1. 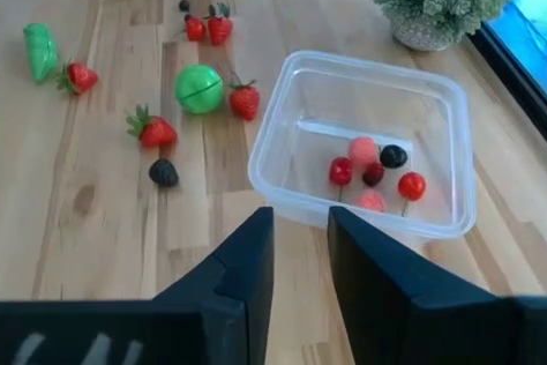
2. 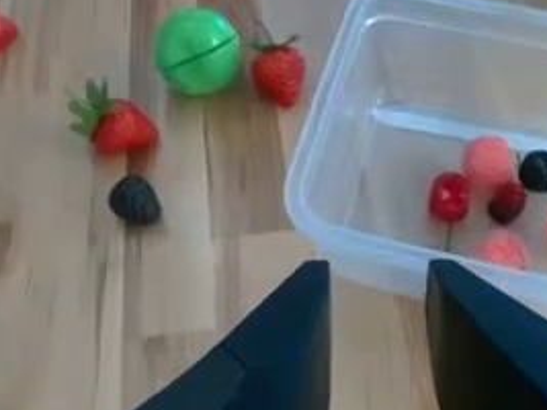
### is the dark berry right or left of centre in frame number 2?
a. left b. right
a. left

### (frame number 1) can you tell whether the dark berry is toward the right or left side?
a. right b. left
b. left

